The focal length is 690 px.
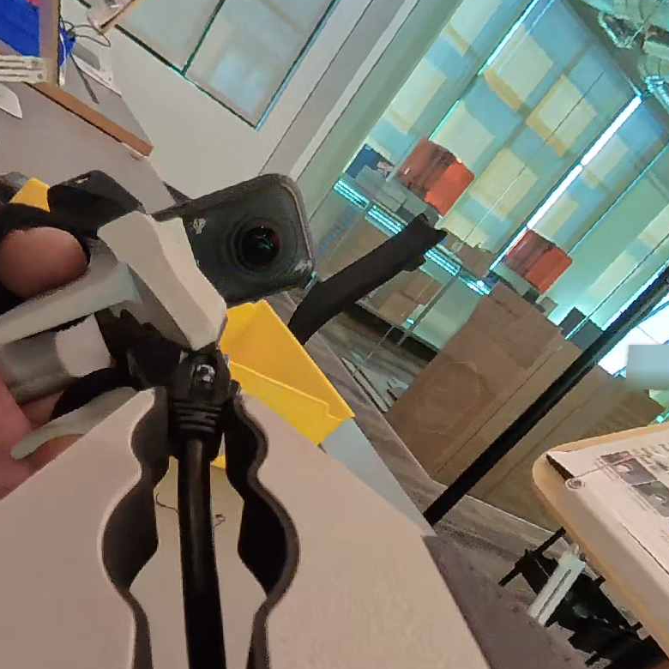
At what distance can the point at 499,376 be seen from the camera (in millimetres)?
3719

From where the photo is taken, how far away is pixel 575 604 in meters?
2.060

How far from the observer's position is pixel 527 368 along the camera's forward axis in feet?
11.878

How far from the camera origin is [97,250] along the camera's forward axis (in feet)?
0.609
